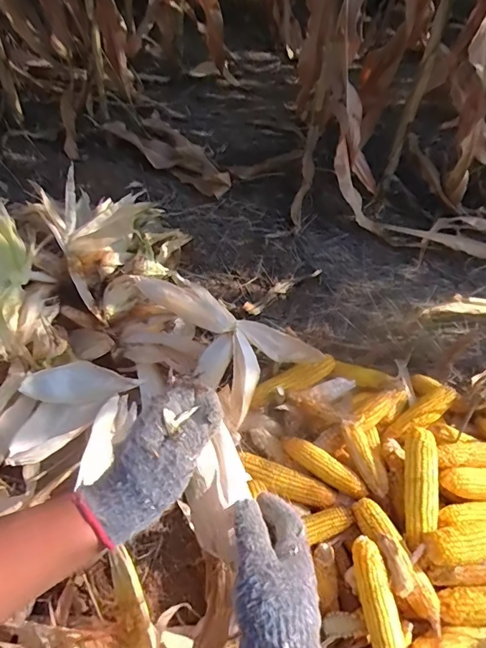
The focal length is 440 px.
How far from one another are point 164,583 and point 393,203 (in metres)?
1.193

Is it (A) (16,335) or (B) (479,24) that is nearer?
(A) (16,335)

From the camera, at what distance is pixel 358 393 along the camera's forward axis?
3.120ft

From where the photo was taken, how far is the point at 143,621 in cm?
65.5

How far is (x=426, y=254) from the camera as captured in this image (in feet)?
4.272

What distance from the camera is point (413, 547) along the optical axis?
2.428 ft

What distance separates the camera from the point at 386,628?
66.5cm

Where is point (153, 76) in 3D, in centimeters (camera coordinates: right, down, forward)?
(-35.2, -97.7, 175.6)

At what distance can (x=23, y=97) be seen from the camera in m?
1.584

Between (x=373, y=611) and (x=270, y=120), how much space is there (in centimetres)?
139.4

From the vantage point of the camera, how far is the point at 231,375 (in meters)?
0.836

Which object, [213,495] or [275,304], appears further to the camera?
[275,304]

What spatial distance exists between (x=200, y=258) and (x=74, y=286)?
0.348m

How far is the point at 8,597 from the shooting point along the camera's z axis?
31.9 centimetres

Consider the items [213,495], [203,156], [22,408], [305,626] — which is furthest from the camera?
[203,156]

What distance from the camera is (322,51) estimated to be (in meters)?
1.191

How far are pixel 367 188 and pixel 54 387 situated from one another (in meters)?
1.035

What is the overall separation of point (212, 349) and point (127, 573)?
39.4 centimetres

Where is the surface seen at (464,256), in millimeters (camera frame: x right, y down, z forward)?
(636, -192, 1276)

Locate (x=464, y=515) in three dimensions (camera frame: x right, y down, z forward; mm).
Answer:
(385, 332, 772)

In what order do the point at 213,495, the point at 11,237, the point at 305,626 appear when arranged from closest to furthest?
the point at 305,626 → the point at 213,495 → the point at 11,237

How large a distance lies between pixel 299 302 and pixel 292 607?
2.881 feet

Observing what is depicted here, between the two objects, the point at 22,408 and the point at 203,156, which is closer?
the point at 22,408
